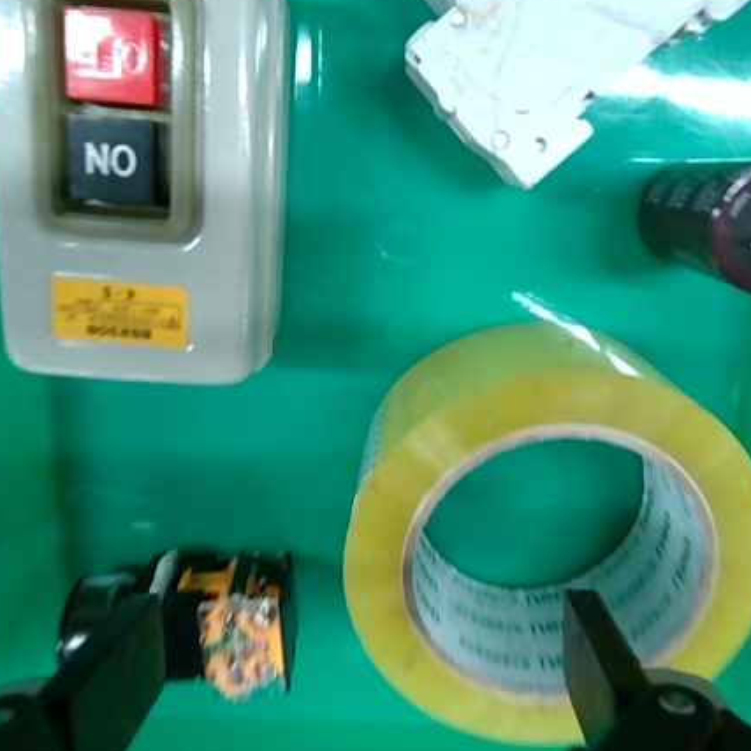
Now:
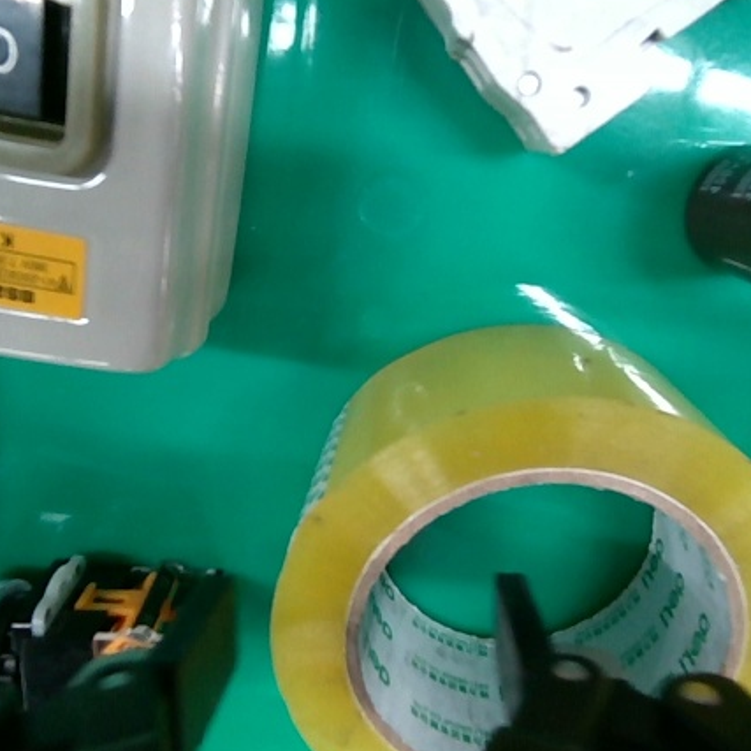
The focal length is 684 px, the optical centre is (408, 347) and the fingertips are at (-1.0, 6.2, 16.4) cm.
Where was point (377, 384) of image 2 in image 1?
[405, 381]
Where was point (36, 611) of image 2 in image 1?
[150, 590]
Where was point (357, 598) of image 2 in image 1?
[409, 544]
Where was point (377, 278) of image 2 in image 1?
[397, 298]
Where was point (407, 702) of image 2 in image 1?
[455, 635]
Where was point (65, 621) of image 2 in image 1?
[172, 599]
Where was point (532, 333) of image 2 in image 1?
[525, 327]
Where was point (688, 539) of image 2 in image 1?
[667, 479]
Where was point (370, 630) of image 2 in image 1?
[420, 580]
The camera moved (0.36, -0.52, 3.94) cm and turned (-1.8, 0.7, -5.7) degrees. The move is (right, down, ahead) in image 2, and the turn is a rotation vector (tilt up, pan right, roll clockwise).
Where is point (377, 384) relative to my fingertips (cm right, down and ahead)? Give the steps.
Match in image 1: (405, 381)
Lens distortion: small
Corrected for the turn = (405, 381) rotated by (1.8, -0.7, 5.7) degrees = (394, 359)
Parallax in y = 359 - 384 = -25 px
Pixels from centre = 359 - 347 = 12 px
Depth = (focal length × move down - pixels from centre × move ahead) / parallax = (684 × (-0.52) - 12 × 3.94) / (-25) = (-355.68 - 47.28) / (-25) = -402.96 / (-25) = 16.1 cm
Right of the camera = (x - centre x) × depth / focal length = (377 - 408) × 16.1 / 684 = -0.7 cm
Down from the camera = (y - centre y) × depth / focal length = (384 - 347) × 16.1 / 684 = 0.9 cm
From the fingertips = (right, down, depth) - fingertips = (-0.7, 0.9, 16.1) - (-1.0, 6.2, 16.4) = (0.3, -5.3, -0.3) cm
Would closing now pinch that exact spot? no
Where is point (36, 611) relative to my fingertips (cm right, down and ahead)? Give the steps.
Match in image 1: (150, 590)
Lens distortion: small
Corrected for the turn = (150, 590) rotated by (1.8, -0.7, 5.7) degrees = (121, 540)
Parallax in x = 121 - 36 = 85 px
Pixels from centre = 121 - 408 = -287 px
Depth = (focal length × move right - pixels from centre × move ahead) / parallax = (684 × 0.36 - (-287) × 3.94) / 85 = (246.24 - (-1130.78)) / 85 = 1377.02 / 85 = 16.2 cm
Right of the camera = (x - centre x) × depth / focal length = (36 - 408) × 16.2 / 684 = -8.8 cm
Down from the camera = (y - centre y) × depth / focal length = (611 - 347) × 16.2 / 684 = 6.3 cm
From the fingertips = (right, down, depth) - fingertips = (-8.8, 6.3, 16.2) - (-1.0, 6.2, 16.4) = (-7.8, 0.1, -0.2) cm
Would closing now pinch that exact spot? no
